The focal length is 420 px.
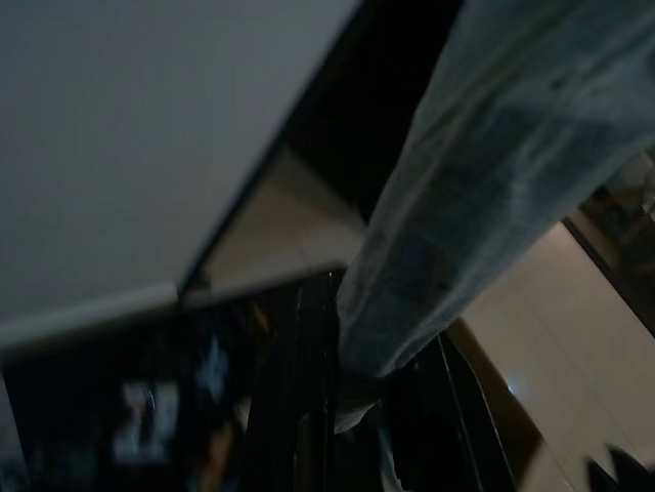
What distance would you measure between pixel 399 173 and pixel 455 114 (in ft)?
0.05

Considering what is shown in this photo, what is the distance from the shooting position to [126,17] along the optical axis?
21.5 cm

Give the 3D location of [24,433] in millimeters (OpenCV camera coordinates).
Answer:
(-343, 210, 464)

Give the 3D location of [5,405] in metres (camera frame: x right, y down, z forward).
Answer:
(-0.369, 0.182, 0.470)

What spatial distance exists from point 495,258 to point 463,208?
0.035 ft

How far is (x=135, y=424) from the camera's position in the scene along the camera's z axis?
20.50 inches

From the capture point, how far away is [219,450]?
0.55 m

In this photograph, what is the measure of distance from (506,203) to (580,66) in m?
0.02

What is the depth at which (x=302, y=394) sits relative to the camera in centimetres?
6.3

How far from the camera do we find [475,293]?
0.06 metres

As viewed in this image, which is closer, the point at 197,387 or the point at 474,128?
the point at 474,128

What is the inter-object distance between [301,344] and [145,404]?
1.826ft

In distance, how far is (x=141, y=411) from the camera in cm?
53.1

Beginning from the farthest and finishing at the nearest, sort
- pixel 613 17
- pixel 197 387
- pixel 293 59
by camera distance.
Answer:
pixel 197 387
pixel 293 59
pixel 613 17

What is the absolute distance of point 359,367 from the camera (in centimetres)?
6.9

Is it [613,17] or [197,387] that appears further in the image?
[197,387]

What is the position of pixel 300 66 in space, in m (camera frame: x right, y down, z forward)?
(-0.023, -0.132, 0.308)

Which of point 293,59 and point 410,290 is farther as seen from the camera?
point 293,59

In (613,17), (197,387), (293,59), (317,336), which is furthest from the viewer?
(197,387)

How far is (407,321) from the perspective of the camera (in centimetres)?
6.2

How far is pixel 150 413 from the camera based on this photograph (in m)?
0.54
